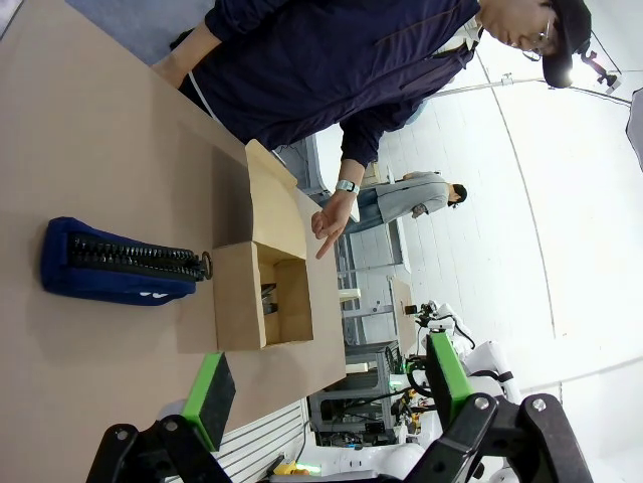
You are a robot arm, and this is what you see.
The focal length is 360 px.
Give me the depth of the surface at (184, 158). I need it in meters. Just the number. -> 0.582
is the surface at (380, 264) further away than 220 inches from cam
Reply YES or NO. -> NO
